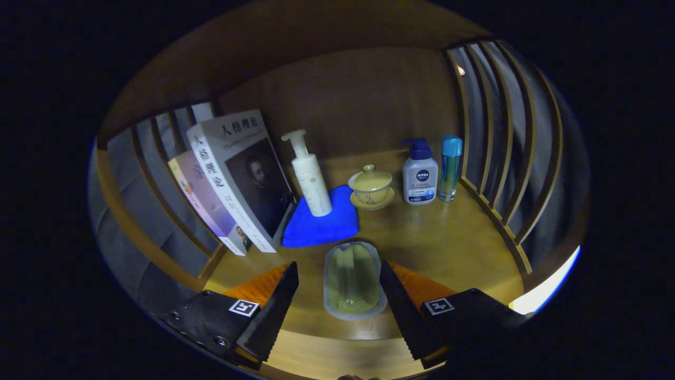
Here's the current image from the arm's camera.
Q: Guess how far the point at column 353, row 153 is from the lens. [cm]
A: About 36.0 cm from the camera.
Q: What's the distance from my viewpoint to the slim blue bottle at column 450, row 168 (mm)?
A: Looks like 259 mm.
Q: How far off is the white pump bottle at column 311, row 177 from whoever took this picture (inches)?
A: Maybe 11.3 in.
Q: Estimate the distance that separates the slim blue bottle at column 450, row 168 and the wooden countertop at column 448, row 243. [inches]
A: roughly 5.8 in
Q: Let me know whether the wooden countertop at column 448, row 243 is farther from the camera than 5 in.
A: yes
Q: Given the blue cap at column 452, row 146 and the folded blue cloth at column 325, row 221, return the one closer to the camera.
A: The blue cap is the nearer one.
